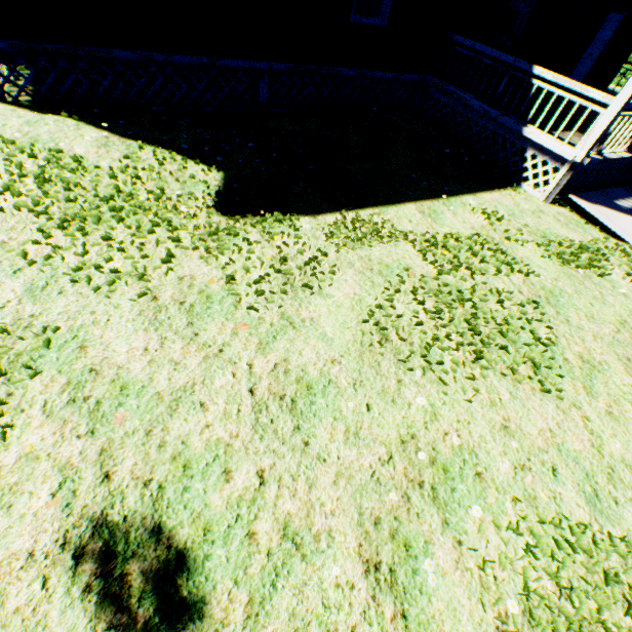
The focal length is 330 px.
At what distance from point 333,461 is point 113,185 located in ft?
15.3

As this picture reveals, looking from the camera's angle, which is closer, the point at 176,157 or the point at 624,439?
the point at 624,439

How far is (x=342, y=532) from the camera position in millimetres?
2480

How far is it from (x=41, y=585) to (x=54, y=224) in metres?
3.67

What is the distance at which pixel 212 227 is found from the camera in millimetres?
4522

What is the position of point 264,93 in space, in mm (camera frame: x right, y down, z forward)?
(-1226, -5243, 7722)

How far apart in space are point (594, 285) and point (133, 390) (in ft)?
21.2

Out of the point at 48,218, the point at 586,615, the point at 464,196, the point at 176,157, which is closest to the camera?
the point at 586,615

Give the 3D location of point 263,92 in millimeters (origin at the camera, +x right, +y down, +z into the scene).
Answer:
(-1246, -5252, 7698)

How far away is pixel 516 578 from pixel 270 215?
4942 mm

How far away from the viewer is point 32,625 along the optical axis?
1.89m

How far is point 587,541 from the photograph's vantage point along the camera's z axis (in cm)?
276

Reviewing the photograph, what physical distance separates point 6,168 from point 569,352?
7.66 metres

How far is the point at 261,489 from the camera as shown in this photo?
254cm

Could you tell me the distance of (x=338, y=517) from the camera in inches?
99.8

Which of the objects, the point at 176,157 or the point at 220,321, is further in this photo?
the point at 176,157

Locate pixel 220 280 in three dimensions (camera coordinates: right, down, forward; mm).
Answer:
(-1127, -415, 3839)

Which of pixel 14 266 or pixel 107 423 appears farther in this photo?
pixel 14 266

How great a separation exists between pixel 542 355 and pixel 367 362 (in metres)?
2.25

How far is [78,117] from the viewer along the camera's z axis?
5.84m

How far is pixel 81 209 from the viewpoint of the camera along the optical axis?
4.13 m

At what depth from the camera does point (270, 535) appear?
7.81ft

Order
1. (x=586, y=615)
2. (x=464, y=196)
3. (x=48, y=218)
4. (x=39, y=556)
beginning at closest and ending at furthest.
(x=39, y=556)
(x=586, y=615)
(x=48, y=218)
(x=464, y=196)
